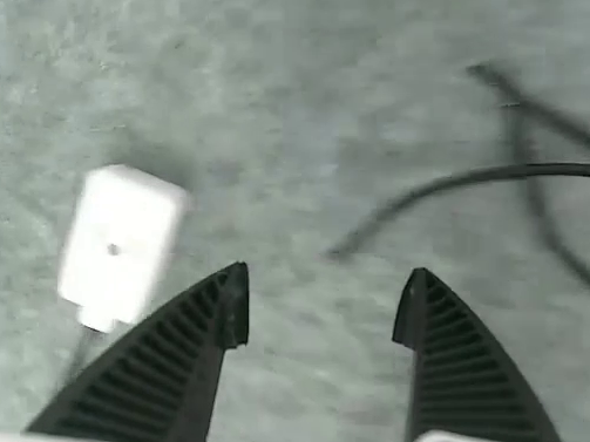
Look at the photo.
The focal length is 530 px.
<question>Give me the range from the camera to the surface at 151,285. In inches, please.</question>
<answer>From the lens, the surface at 151,285 is about 7.4 in away.</answer>
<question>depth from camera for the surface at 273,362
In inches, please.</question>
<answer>From the viewpoint of this photo, the surface at 273,362 is 8.1 in away.</answer>
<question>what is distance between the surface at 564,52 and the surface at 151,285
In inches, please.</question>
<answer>From the surface at 564,52 to the surface at 151,285 it is 6.3 in.</answer>
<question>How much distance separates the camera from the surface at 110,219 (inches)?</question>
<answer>The surface at 110,219 sits 7.1 in from the camera.</answer>
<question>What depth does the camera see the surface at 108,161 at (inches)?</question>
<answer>The distance between the lens and the surface at 108,161 is 7.6 in.</answer>
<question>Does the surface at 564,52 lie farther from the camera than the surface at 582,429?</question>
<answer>No.</answer>
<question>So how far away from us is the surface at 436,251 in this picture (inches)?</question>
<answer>In this image, the depth of the surface at 436,251 is roughly 7.5 in.</answer>
